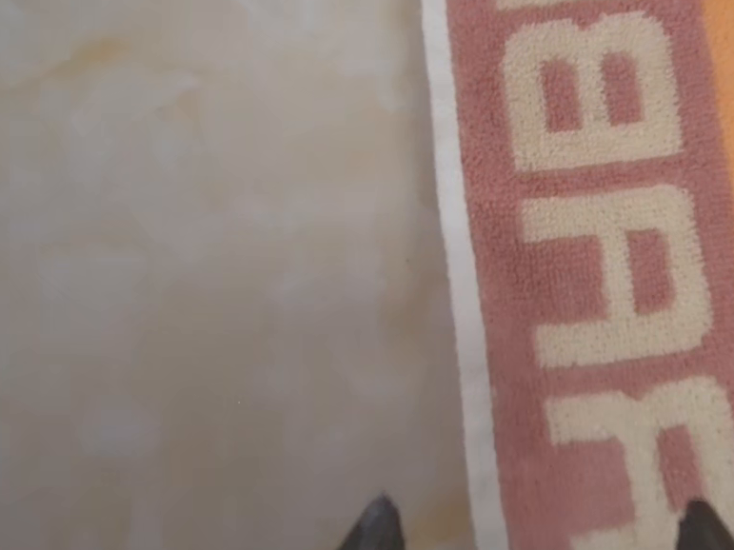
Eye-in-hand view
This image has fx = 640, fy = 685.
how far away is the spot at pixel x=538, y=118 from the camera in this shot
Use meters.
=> 0.151 m
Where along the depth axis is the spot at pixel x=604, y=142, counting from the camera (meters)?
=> 0.147 m
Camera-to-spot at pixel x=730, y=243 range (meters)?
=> 0.138 m
